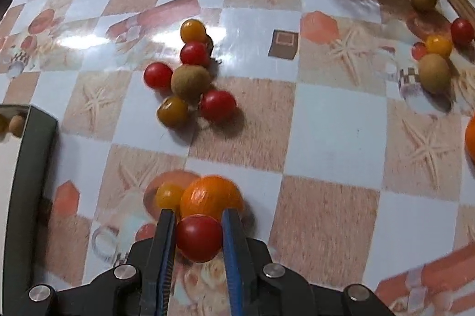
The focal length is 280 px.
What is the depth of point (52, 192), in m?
0.228
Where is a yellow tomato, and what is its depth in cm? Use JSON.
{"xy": [168, 196], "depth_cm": 17.3}
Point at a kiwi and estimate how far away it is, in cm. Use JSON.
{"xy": [189, 82], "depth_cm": 18.4}
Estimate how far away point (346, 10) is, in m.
0.180
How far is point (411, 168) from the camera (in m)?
0.143
